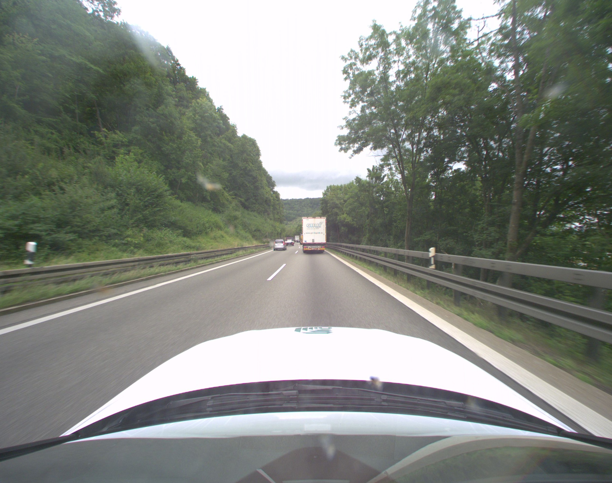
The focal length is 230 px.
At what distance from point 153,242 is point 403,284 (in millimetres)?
15375

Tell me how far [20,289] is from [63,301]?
801 millimetres

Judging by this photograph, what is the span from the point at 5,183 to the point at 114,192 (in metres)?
4.55

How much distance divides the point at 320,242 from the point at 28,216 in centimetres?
1897

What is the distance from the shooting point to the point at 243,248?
949 inches

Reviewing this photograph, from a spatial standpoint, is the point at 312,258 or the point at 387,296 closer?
the point at 387,296

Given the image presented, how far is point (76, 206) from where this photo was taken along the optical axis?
36.8 feet

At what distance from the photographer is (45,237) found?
9.67 meters

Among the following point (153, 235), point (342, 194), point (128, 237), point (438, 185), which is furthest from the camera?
point (342, 194)

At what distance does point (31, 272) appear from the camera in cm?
574

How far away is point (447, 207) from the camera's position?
58.4 ft

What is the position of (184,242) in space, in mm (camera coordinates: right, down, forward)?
(-9800, 177, 17820)

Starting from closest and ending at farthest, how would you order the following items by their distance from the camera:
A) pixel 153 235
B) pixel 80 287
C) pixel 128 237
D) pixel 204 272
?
1. pixel 80 287
2. pixel 204 272
3. pixel 128 237
4. pixel 153 235

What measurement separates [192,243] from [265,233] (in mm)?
23535

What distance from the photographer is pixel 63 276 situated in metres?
6.56

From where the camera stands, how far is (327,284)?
767 cm

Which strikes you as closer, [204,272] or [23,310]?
[23,310]

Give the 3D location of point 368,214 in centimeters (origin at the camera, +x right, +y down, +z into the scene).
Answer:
(739, -323, 2906)

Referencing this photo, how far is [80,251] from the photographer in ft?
33.6

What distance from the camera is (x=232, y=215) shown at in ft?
109

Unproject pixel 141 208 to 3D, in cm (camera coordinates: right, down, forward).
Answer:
(-1162, -213, 1573)

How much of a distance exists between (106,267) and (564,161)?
1716 cm

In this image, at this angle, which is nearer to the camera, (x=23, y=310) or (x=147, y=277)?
(x=23, y=310)
